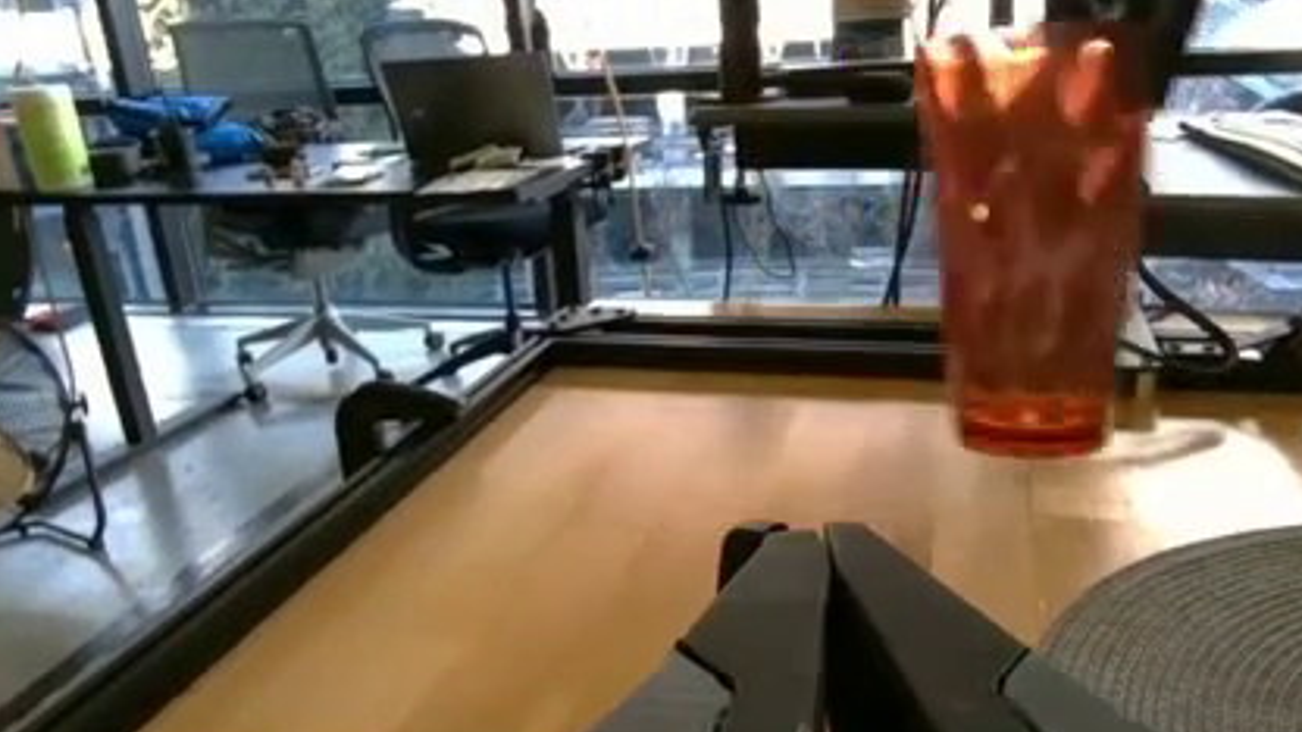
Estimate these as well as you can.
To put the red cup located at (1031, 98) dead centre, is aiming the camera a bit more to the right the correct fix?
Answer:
Yes
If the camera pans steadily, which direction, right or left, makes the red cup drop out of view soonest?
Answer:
Left
